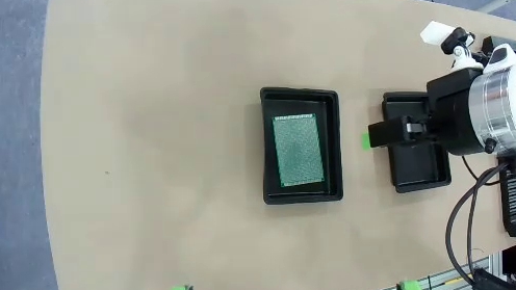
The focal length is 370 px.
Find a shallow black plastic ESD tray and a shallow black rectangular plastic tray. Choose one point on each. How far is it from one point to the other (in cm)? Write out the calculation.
Shallow black plastic ESD tray: at (278, 101), depth ≈ 63.3 cm
Shallow black rectangular plastic tray: at (418, 166), depth ≈ 72.4 cm
Offset across the image ≈ 29.8 cm
Depth offset = 72.4 - 63.3 = 9.1 cm
Distance = √(offset across the image² + depth offset²) = √(29.8² + 9.1²) = 31.2 cm
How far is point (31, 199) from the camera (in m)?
1.201
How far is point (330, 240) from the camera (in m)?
0.657
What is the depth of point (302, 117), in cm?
64.6
